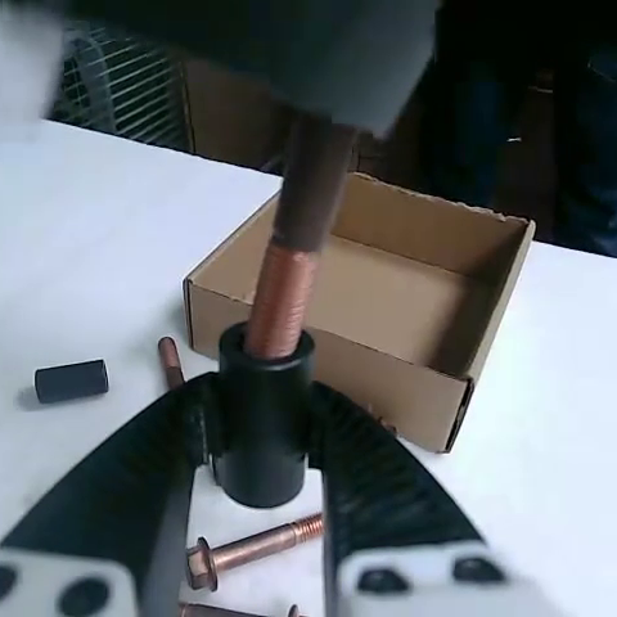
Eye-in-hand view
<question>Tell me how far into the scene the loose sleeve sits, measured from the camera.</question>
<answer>Approximately 11.6 inches.</answer>
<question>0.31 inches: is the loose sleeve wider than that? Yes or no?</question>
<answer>yes</answer>
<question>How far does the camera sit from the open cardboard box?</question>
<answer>Maybe 10.7 inches.</answer>
